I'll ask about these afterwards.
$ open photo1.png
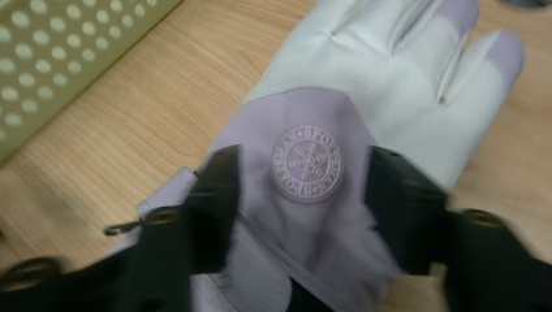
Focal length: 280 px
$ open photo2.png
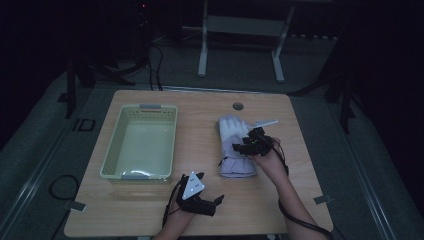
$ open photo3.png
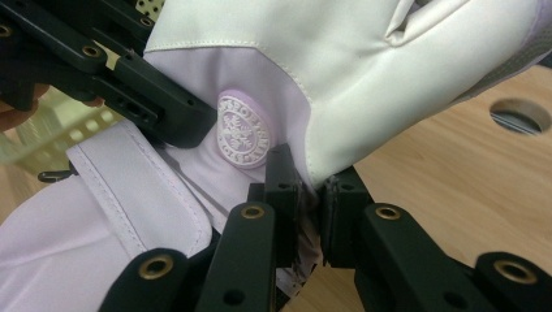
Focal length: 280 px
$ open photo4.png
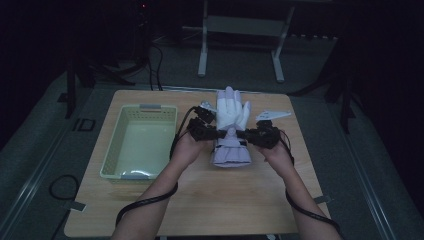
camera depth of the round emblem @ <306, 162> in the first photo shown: 10.7 centimeters
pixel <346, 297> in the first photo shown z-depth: 9.8 centimeters
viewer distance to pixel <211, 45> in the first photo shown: 24.9 centimeters
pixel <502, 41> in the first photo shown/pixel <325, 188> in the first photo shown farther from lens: pixel <502, 41> in the first photo shown
